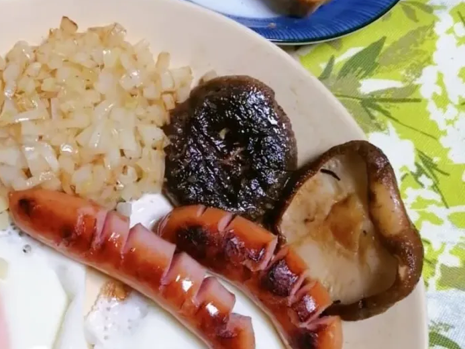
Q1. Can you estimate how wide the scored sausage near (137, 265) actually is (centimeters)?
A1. 1.9 centimeters.

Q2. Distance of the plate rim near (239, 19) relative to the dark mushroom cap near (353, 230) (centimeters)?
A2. 10.2 centimeters.

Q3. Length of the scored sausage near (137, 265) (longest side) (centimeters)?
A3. 9.2 centimeters.

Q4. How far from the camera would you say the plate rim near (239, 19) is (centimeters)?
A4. 41.0 centimeters.

